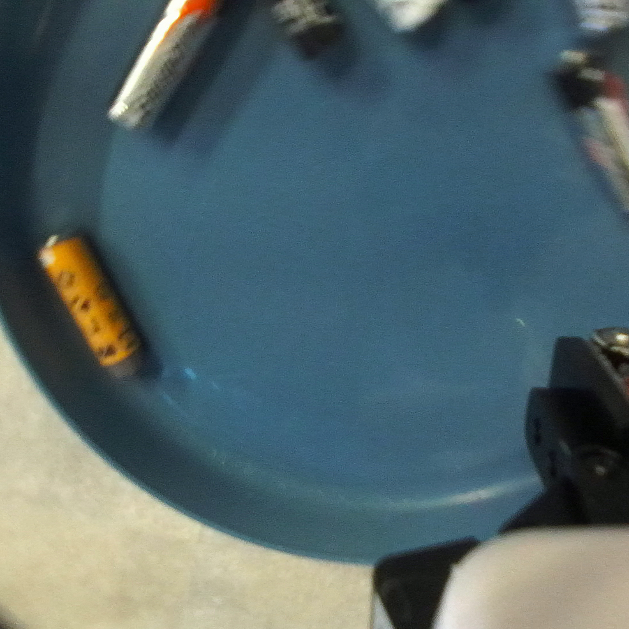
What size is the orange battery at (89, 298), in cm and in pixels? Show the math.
Real size ≈ 4.9 cm
Opposite edges: (55, 237), (131, 372)
Size in the image = √((131 − 55)² + (372 − 237)²) = 155 px
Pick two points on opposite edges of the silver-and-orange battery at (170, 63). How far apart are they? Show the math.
Real size ≈ 1.2 cm
Opposite edges: (143, 48), (185, 72)
Size in the image = √((185 − 143)² + (72 − 48)²) = 48 px
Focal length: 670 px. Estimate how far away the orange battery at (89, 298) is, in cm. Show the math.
Distance = focal length × real size / size in the image = 670 × 4.9 / 155 = 21.2 cm
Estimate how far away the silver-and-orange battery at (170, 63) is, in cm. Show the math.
Distance = focal length × real size / size in the image = 670 × 1.2 / 48 = 16.8 cm
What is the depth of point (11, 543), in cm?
28.1
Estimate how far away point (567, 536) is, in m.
0.08
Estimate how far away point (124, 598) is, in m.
0.29
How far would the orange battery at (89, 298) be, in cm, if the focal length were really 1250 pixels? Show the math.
Distance = focal length × real size / size in the image = 1250 × 4.9 / 155 = 39.5 cm
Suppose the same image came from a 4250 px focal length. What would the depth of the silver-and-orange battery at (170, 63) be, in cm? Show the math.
Distance = focal length × real size / size in the image = 4250 × 1.2 / 48 = 106.2 cm
